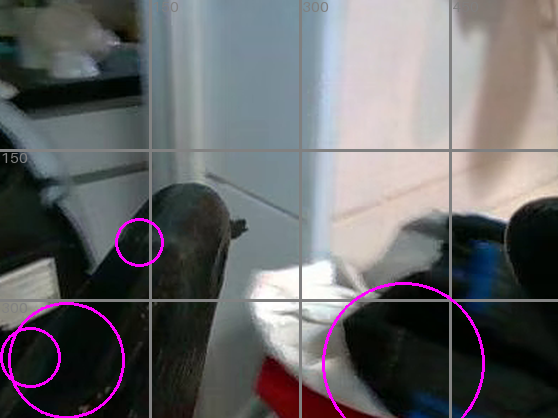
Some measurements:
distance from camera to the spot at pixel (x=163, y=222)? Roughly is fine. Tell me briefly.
8 cm, roughly.

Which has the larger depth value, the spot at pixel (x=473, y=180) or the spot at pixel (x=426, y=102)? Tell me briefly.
The spot at pixel (x=473, y=180) sits farther back.

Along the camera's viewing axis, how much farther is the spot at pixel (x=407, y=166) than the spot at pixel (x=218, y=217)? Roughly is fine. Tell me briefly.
38 cm.

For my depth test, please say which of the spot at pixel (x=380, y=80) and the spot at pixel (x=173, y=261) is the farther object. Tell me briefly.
The spot at pixel (x=380, y=80) is more distant.

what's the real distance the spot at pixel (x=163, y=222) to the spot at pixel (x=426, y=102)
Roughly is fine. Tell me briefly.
They're about 42 cm apart.

